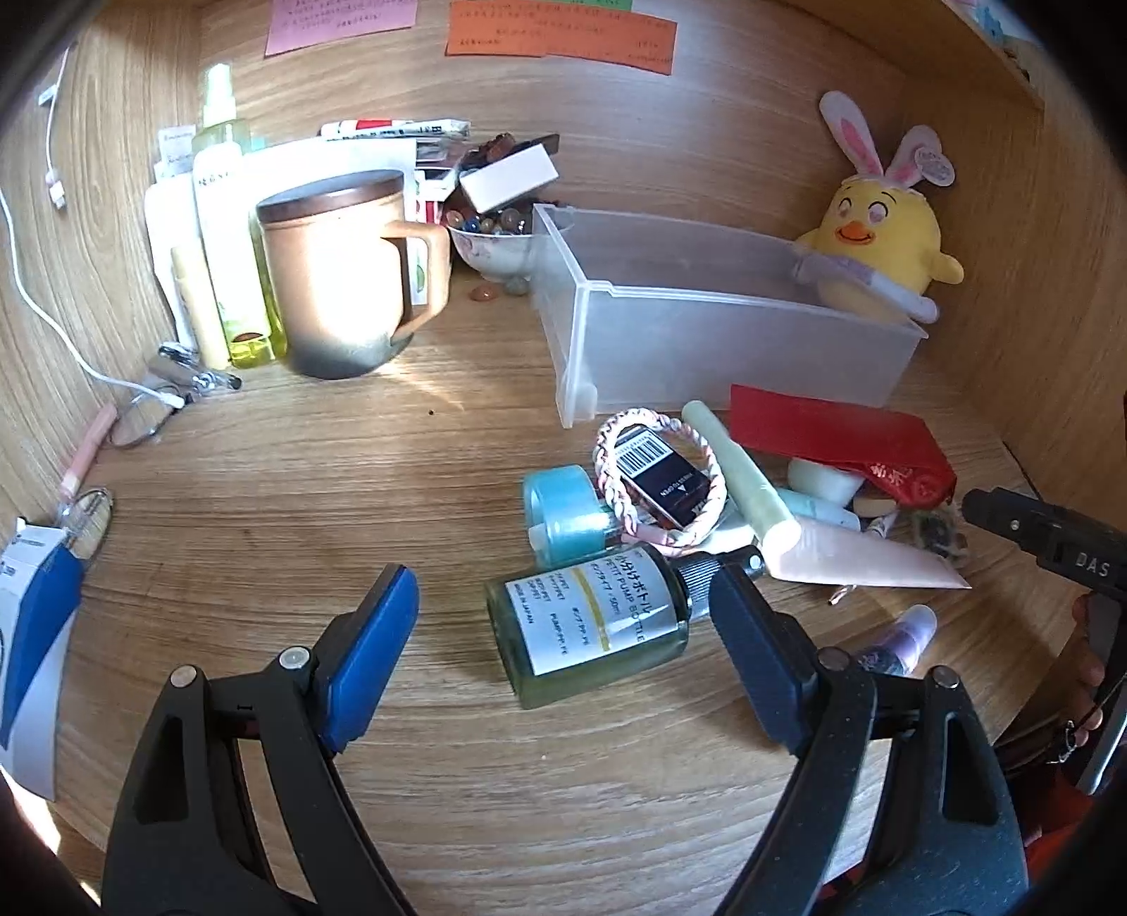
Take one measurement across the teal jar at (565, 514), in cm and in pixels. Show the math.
True span ≈ 2.7 cm
Edges: (526, 526), (603, 503)
Apparent span = √((603 - 526)² + (526 - 503)²) = 80 px
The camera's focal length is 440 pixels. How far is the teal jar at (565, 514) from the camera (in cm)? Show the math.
Distance from the camera = focal length · true span / apparent span = 440 · 2.7 / 80 = 14.8 cm
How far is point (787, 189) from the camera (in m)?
0.374
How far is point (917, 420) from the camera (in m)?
0.182
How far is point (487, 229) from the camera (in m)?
0.303
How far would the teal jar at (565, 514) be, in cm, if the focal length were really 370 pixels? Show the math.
Distance from the camera = focal length · true span / apparent span = 370 · 2.7 / 80 = 12.5 cm
